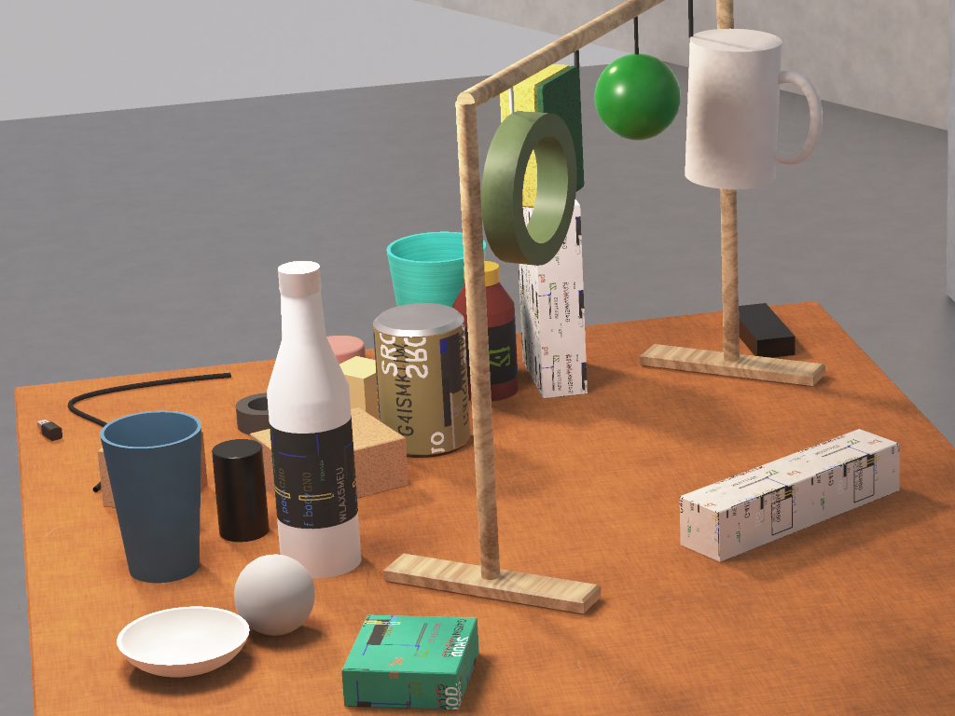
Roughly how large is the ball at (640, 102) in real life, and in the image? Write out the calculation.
Actual size ≈ 6.6 cm
Edge pixels: (618, 58), (656, 135)
Size in the image = √((656 - 618)² + (135 - 58)²) = 86 px
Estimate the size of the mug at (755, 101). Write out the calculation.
Actual size ≈ 12.6 cm
Edge pixels: (752, 188), (758, 31)
Size in the image = √((758 - 752)² + (188 - 31)²) = 157 px
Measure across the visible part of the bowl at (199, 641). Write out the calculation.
Actual size ≈ 9.1 cm
Edge pixels: (117, 641), (245, 641)
Size in the image = 245 - 117 = 128 px
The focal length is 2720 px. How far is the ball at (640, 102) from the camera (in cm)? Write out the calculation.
Distance from the camera = focal length × actual size / size in the image = 2720 × 6.6 / 86 = 208.7 cm
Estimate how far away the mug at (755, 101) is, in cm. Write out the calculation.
Distance from the camera = focal length × actual size / size in the image = 2720 × 12.6 / 157 = 218.3 cm
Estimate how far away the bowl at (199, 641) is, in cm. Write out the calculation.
Distance from the camera = focal length × actual size / size in the image = 2720 × 9.1 / 128 = 193.4 cm
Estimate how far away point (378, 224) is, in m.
5.70
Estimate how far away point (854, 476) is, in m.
2.06
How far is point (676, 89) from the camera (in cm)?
209.1
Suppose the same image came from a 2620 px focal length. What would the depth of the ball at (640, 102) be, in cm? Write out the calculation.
Distance from the camera = focal length × actual size / size in the image = 2620 × 6.6 / 86 = 201.1 cm
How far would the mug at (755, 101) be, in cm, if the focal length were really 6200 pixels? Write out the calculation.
Distance from the camera = focal length × actual size / size in the image = 6200 × 12.6 / 157 = 497.6 cm
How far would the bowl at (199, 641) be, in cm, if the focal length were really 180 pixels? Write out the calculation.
Distance from the camera = focal length × actual size / size in the image = 180 × 9.1 / 128 = 12.8 cm
